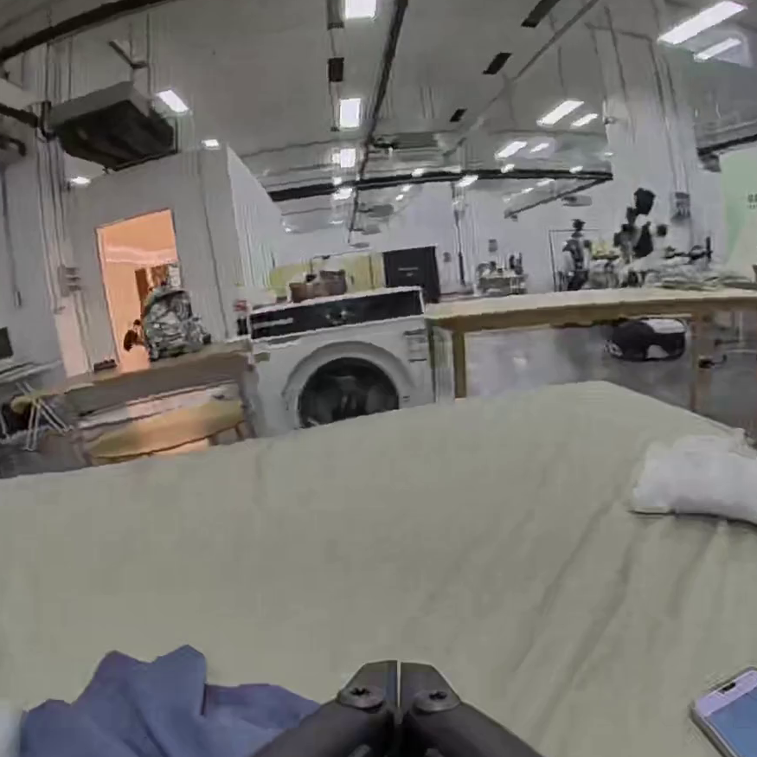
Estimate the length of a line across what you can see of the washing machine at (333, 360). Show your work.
Real size: about 59.2 cm
Edge pixels: (256, 373), (428, 345)
Apparent size = sqrt((428 - 256)^2 + (373 - 345)^2) = 174 px
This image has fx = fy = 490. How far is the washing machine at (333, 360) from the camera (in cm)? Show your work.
Distance = focal length * real size / apparent size = 490 * 59.2 / 174 = 166.7 cm
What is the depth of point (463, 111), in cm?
741.8
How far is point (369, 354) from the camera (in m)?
1.629
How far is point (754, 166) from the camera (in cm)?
351.8
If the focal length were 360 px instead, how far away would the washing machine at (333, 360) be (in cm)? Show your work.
Distance = focal length * real size / apparent size = 360 * 59.2 / 174 = 122.5 cm
